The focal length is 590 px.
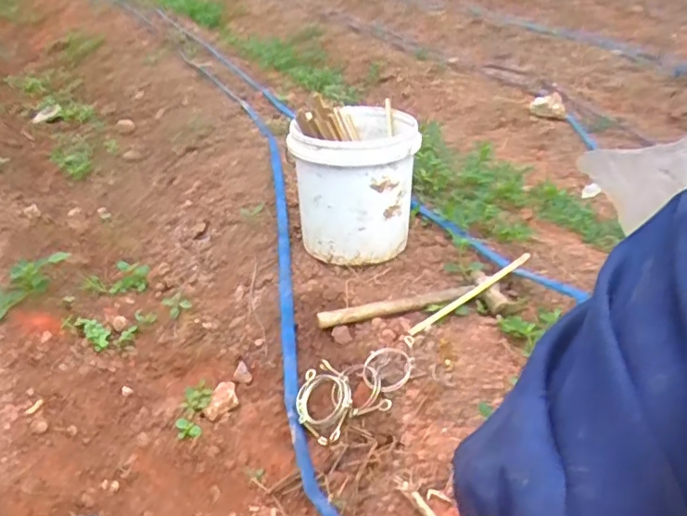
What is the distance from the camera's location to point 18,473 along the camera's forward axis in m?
0.79

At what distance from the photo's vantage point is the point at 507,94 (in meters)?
2.60

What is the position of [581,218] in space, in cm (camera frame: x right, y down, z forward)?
(63.8, -10.5, 157.9)

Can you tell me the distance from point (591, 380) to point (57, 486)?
0.78 m

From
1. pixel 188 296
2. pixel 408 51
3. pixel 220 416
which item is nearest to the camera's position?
pixel 220 416

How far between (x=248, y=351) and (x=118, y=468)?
0.31 m

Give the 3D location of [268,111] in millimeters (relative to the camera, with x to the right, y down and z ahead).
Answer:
(-260, -506, 2043)

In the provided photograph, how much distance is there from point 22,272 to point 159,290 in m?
0.27

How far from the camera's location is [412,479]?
80.5cm

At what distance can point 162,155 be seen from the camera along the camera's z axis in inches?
72.31

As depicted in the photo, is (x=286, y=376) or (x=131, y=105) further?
(x=131, y=105)

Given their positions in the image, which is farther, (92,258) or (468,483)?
(92,258)

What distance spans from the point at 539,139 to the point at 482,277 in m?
1.18

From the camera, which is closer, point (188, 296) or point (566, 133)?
point (188, 296)

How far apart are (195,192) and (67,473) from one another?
0.92 meters

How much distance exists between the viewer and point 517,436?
0.808 ft

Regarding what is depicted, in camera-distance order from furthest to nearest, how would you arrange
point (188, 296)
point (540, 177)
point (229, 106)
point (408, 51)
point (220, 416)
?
1. point (408, 51)
2. point (229, 106)
3. point (540, 177)
4. point (188, 296)
5. point (220, 416)

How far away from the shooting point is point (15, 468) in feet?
2.60

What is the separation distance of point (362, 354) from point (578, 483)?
2.601 ft

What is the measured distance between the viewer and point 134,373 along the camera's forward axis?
106.4 centimetres

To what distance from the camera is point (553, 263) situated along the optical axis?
4.227 feet

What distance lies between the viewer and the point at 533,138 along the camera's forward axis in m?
2.13

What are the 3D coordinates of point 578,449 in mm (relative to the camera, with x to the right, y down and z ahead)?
(96, 78, 241)
